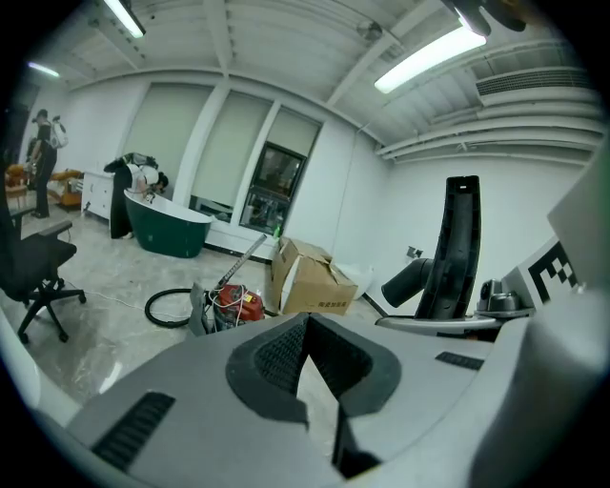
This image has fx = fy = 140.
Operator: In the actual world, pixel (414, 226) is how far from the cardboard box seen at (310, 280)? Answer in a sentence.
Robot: The segment joining pixel (414, 226) and the cardboard box seen at (310, 280) has a length of 1.72 m.
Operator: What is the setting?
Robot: It is a white-walled indoor room with a shiny, pale floor and exposed ceiling pipes.
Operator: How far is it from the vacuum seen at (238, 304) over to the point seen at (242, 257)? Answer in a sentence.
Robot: The distance of the vacuum seen at (238, 304) from the point seen at (242, 257) is about 0.27 m.
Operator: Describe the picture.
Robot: A fisheye view over a grey gripper shows a white room with a dark green bathtub, a cardboard box, a red machine with a black hose, an office chair and two people in the background.
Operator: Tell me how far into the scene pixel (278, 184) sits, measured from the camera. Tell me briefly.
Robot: Pixel (278, 184) lies at roughly 2.31 m from the camera.
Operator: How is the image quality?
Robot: Slightly soft, with strong fisheye distortion and dark corners.
